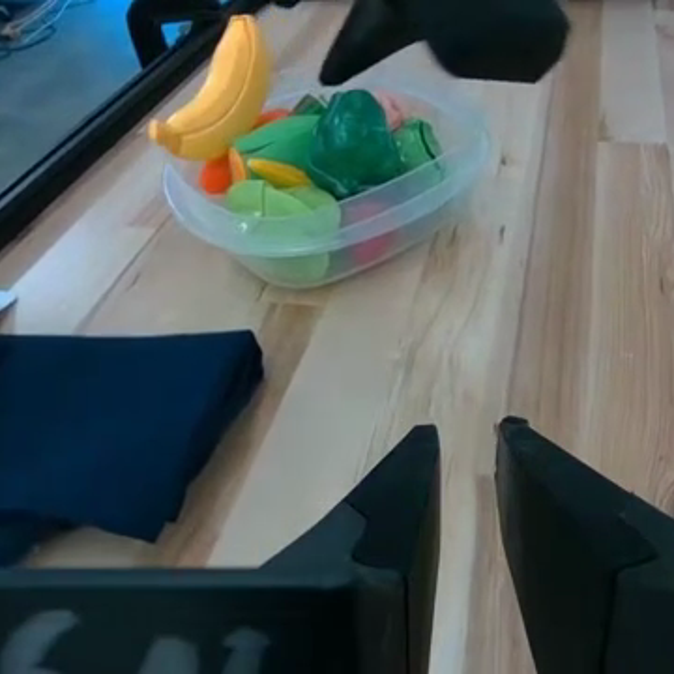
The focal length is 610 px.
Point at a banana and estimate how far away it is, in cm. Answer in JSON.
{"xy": [203, 128], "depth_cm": 33.2}
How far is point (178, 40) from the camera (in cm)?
56.4
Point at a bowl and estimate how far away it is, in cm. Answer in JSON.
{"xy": [394, 214], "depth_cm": 29.5}
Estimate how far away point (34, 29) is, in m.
3.28
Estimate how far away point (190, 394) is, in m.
0.25
